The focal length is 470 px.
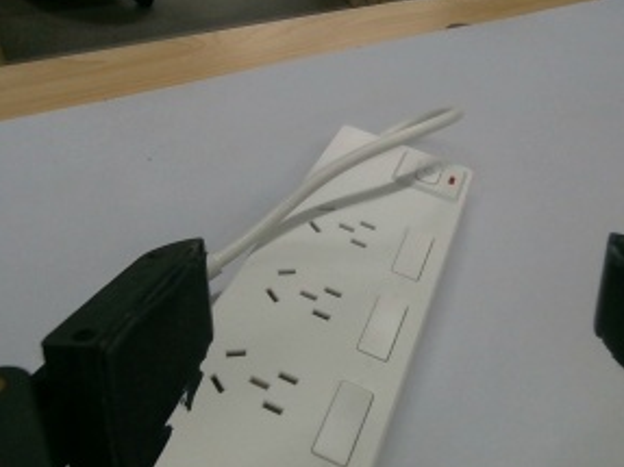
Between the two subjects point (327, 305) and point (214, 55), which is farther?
point (214, 55)

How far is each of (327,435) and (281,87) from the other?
0.839 feet

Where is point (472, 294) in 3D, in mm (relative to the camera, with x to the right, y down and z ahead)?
(86, 32, 243)

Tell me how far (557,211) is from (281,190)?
17.4 centimetres

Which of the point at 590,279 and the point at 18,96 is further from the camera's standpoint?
the point at 18,96

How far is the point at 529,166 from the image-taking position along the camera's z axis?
0.312 meters

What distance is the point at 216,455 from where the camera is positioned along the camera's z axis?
0.550 feet

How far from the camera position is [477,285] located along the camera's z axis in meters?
0.247

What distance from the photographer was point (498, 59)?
1.313 feet

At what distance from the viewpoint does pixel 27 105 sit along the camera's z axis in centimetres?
34.8

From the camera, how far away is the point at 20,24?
1.564m

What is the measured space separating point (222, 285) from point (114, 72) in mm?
239

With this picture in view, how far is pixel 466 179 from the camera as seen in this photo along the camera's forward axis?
26.2cm

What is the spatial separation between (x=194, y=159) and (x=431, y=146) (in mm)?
156

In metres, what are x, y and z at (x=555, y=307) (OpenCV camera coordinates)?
(0.130, 0.040, 0.241)

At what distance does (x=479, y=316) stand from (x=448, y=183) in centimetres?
7.5

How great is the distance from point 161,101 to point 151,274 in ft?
0.914

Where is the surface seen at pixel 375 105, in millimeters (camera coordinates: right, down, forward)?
(47, -95, 345)

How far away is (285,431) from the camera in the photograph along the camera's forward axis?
173mm

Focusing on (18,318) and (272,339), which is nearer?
(272,339)

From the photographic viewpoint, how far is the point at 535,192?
29.6 centimetres

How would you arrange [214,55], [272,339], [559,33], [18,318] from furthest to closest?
1. [559,33]
2. [214,55]
3. [18,318]
4. [272,339]

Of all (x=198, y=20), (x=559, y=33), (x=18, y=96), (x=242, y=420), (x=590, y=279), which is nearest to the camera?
(x=242, y=420)
